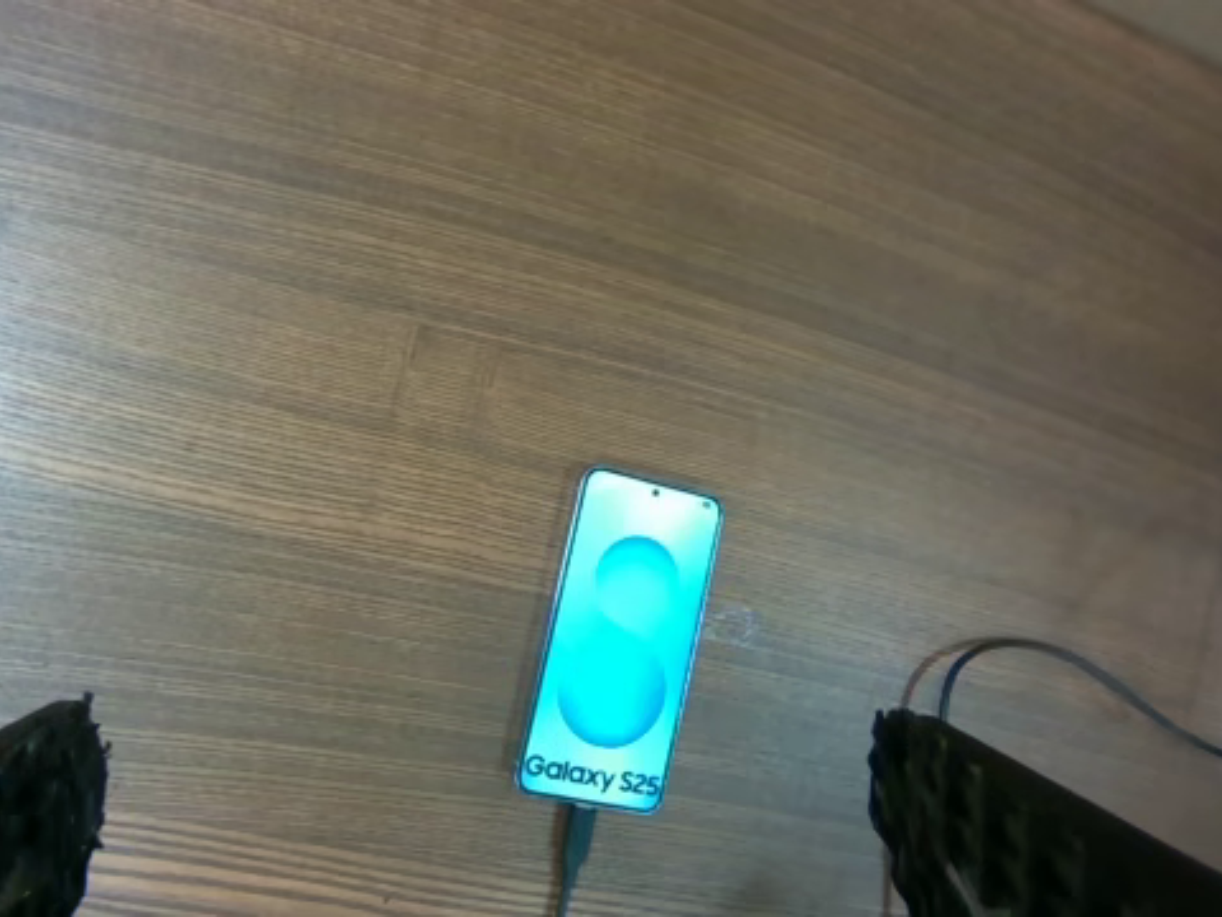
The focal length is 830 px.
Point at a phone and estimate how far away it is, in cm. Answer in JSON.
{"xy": [645, 526], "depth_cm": 37.6}
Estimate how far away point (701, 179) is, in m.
0.40
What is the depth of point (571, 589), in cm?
36.7
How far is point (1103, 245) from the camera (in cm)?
46.7
